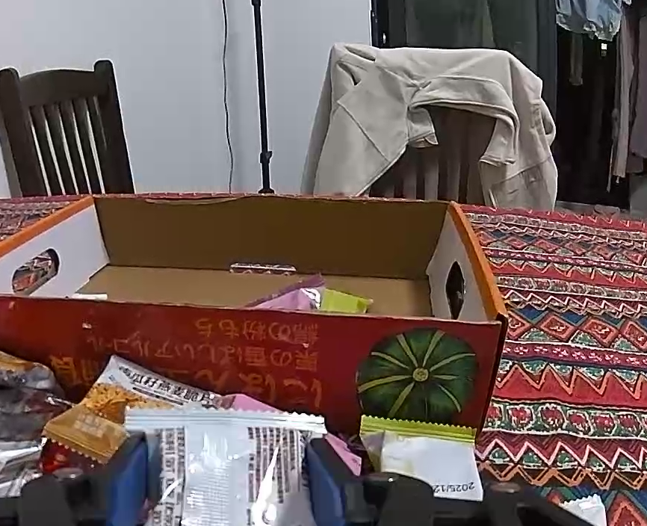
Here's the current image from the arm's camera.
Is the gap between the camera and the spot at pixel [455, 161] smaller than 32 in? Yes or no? no
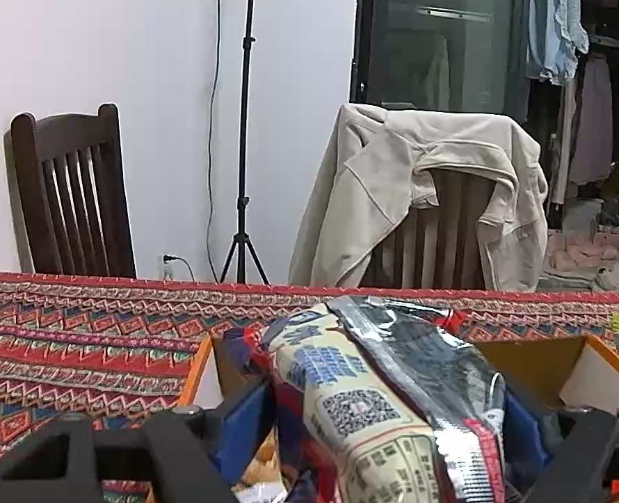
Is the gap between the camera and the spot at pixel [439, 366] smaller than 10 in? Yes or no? yes
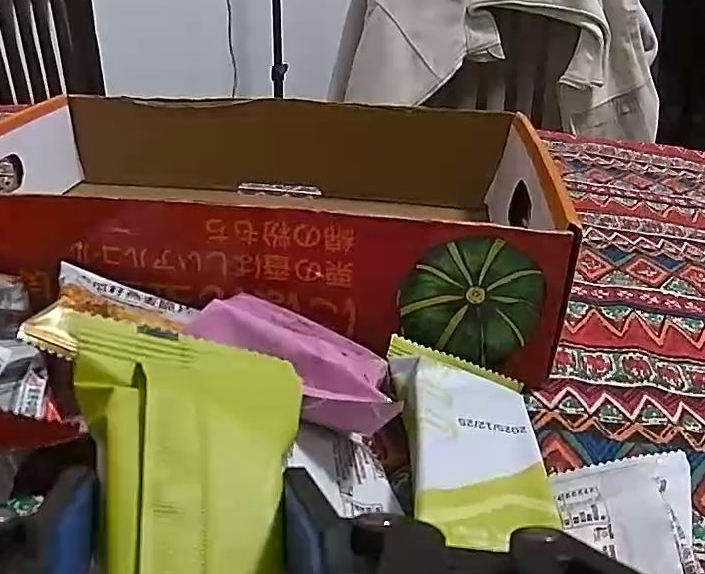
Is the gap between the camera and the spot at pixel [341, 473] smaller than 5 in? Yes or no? no
